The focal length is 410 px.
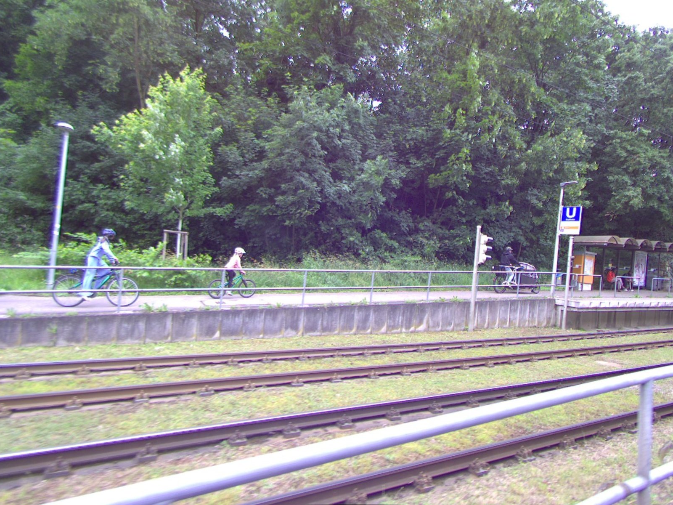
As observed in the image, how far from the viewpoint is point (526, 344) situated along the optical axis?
1086cm

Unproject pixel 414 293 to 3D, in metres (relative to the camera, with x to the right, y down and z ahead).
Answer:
(2.53, 1.26, 13.26)

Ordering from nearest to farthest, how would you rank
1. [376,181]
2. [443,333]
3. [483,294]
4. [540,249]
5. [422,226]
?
[443,333], [483,294], [376,181], [422,226], [540,249]

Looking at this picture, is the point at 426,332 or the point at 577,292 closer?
the point at 426,332

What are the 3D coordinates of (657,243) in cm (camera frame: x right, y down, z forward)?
(1791, -50, 2231)

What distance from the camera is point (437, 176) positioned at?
1773 cm

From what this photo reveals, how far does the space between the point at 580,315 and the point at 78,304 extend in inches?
633

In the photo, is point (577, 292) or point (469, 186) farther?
point (469, 186)

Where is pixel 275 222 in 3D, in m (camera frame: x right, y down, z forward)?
(-2.47, -1.19, 17.06)

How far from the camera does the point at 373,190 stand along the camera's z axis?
1634 centimetres

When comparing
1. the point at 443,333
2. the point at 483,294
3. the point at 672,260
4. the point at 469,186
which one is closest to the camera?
the point at 443,333

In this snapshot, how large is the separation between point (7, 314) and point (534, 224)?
76.5 ft

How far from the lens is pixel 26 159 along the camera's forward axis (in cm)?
2204

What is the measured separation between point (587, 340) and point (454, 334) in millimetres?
4168

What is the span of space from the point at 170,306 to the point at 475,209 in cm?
1494

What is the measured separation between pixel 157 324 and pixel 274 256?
8869mm

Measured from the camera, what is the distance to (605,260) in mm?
22632

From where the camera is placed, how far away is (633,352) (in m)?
10.4

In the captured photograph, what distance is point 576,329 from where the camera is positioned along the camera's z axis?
44.2 ft

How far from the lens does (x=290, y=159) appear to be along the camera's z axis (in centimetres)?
1429

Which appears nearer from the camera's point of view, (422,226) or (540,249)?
(422,226)

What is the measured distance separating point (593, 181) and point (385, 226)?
14.2 m

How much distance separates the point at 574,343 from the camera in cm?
1072
